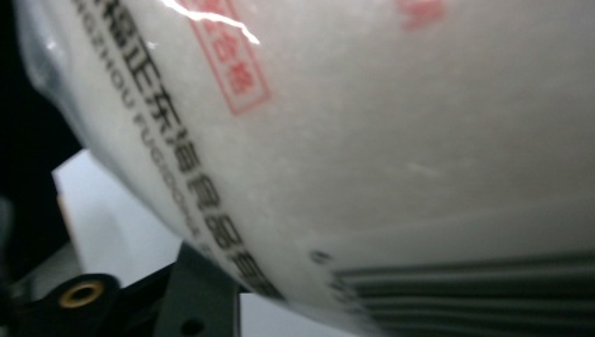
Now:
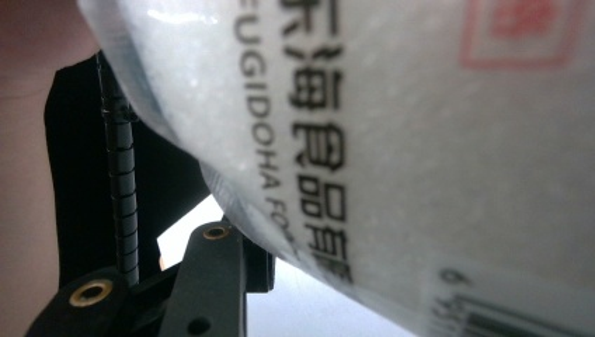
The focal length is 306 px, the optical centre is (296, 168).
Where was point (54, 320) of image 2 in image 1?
on the gripper
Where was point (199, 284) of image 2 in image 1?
on the gripper
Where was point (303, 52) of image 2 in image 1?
moved
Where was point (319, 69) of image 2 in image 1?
moved
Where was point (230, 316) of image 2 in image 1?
on the gripper
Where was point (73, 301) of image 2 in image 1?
on the gripper
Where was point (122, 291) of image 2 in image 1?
on the gripper
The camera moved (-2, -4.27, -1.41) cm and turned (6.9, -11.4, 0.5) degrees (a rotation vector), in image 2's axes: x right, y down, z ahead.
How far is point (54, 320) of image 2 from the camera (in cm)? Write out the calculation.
Same point in image 1: it moves with the camera, so can't triangulate
Depth ~ 6.2 cm
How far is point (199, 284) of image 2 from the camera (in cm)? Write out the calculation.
Same point in image 1: it moves with the camera, so can't triangulate
Depth ~ 7.0 cm
